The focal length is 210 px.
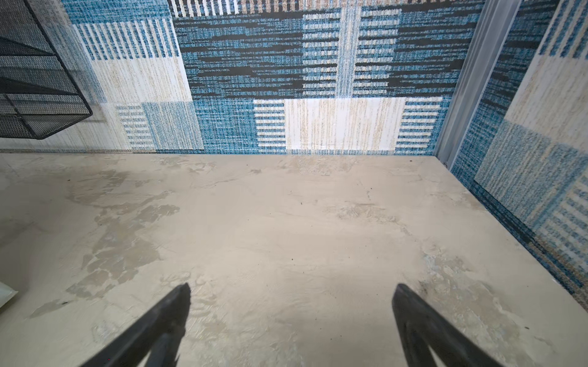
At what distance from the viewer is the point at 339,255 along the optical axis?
0.826 feet

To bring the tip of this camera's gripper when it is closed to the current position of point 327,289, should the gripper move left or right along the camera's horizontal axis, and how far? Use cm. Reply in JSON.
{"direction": "right", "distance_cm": 4.0}

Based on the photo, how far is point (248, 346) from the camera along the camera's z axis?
0.592 feet

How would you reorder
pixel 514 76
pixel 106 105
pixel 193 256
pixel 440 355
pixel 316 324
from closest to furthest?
pixel 440 355
pixel 316 324
pixel 193 256
pixel 514 76
pixel 106 105

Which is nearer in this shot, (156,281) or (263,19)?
(156,281)

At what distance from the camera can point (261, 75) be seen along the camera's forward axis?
1.422 ft

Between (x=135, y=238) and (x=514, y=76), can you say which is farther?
(x=514, y=76)

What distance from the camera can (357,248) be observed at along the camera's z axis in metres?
0.260

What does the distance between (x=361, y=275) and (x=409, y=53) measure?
1.272 feet

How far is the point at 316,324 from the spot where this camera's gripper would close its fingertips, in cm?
12.6

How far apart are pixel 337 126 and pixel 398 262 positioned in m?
0.307

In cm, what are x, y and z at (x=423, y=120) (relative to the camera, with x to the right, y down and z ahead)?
(28.4, -12.1, 44.3)

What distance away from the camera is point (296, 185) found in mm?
372

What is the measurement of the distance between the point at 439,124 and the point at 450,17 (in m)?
0.180

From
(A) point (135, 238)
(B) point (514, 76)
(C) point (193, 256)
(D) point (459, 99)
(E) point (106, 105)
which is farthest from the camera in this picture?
(E) point (106, 105)

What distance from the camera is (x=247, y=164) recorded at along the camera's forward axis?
1.434 ft

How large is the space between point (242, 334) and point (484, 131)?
1.578 ft

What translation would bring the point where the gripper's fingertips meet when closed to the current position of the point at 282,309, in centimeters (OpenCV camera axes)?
(-0.7, 6.8, 10.9)

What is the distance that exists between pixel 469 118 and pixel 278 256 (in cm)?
43.7

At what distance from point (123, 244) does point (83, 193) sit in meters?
0.190

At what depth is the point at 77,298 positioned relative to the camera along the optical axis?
216 mm

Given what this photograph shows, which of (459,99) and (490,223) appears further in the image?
(459,99)

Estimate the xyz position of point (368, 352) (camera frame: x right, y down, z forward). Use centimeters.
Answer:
(6.5, 13.6, 17.4)

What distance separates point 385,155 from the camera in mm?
489

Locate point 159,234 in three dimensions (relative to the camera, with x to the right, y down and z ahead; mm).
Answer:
(-183, 69, 288)

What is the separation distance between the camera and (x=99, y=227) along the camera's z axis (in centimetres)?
30.2

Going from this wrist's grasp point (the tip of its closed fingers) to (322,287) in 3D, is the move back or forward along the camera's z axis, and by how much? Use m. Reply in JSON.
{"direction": "forward", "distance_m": 0.126}
